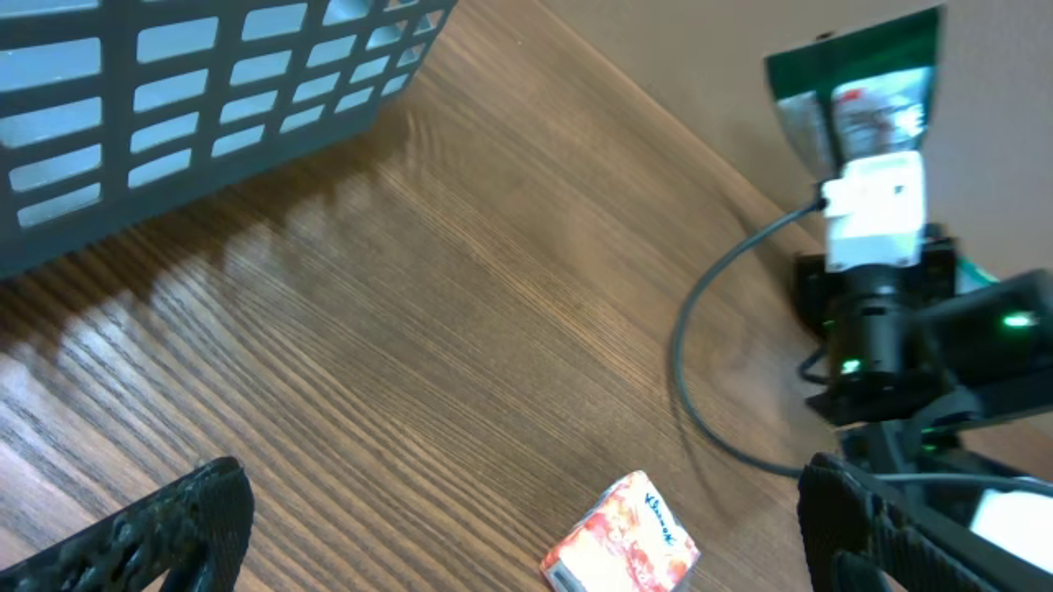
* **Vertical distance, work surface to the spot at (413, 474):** 0.0 inches.
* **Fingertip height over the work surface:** 6.6 inches.
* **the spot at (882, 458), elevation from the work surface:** 3.7 inches.
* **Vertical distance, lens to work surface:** 10.0 inches.
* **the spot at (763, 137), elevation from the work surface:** 1.8 inches.
